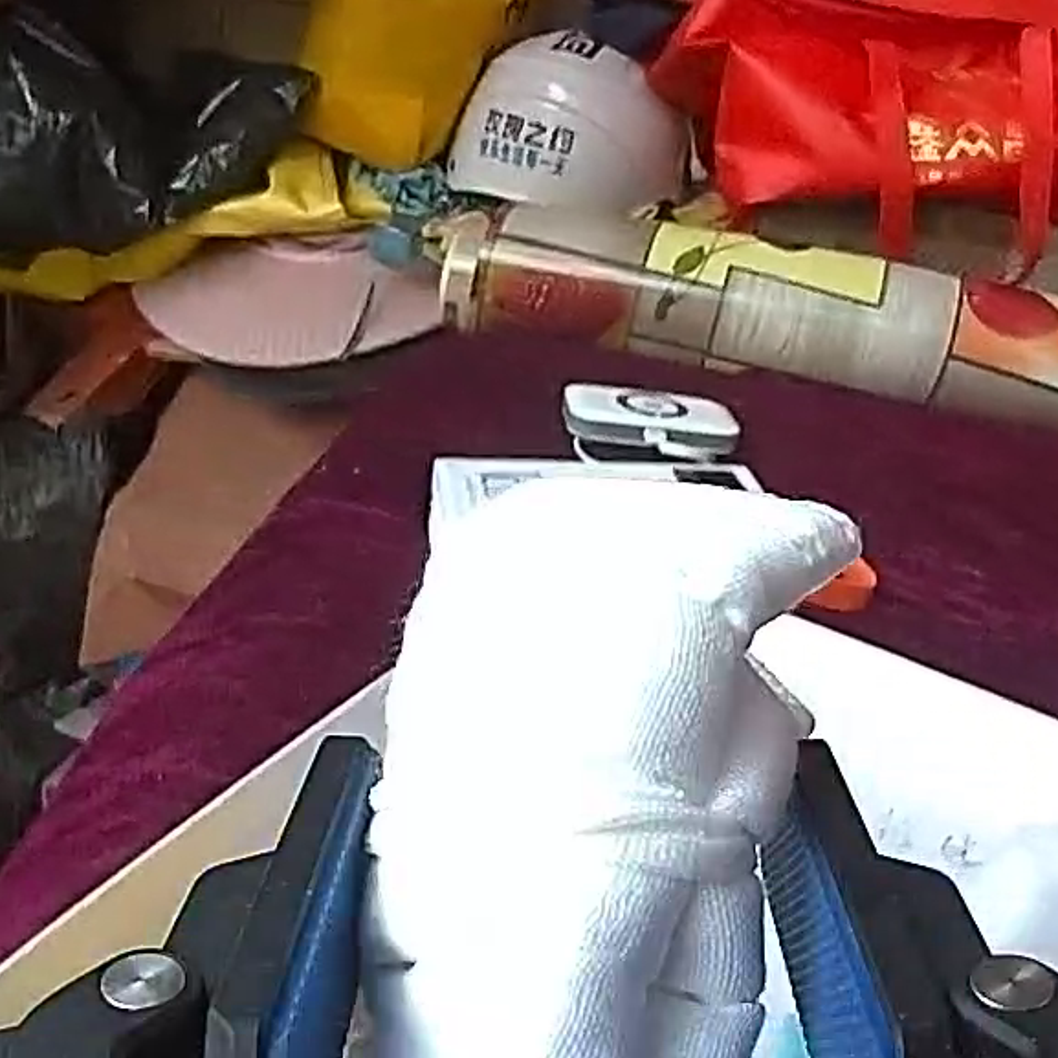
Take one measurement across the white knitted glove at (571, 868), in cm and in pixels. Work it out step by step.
Actual span ≈ 3.6 cm
Edges: (373, 826), (760, 909)
Span in the image = √((760 - 373)² + (909 - 826)²) = 396 px
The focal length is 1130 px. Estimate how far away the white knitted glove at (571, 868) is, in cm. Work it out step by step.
Distance = focal length × actual span / span in the image = 1130 × 3.6 / 396 = 10.3 cm
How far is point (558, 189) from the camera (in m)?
0.903
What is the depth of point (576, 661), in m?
0.099
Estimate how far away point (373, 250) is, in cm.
89.9
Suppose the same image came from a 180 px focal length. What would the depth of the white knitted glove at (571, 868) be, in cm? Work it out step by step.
Distance = focal length × actual span / span in the image = 180 × 3.6 / 396 = 1.6 cm
